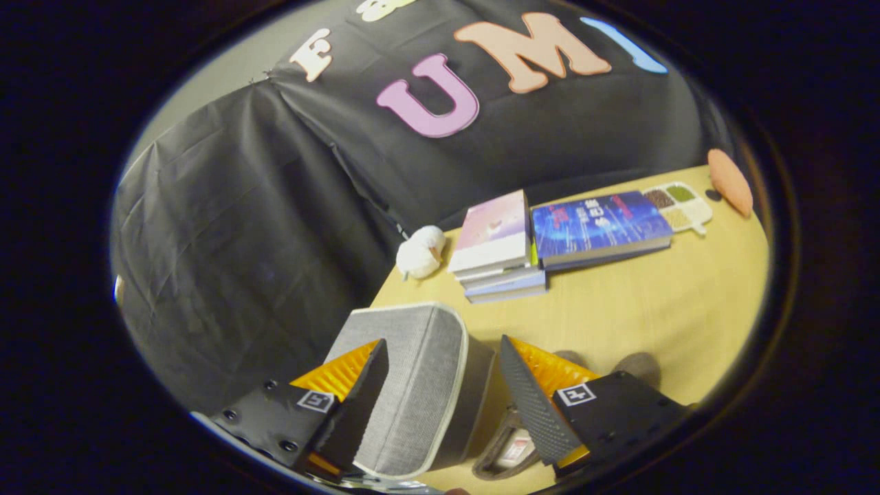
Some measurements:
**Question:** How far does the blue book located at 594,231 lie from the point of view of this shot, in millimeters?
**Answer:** Around 351 millimeters.

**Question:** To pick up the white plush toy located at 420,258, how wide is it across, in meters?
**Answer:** 0.160 meters

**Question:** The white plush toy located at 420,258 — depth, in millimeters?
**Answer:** 625 millimeters.

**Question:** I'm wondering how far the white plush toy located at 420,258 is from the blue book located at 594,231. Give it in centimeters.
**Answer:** Around 44.5 centimeters, point to point.

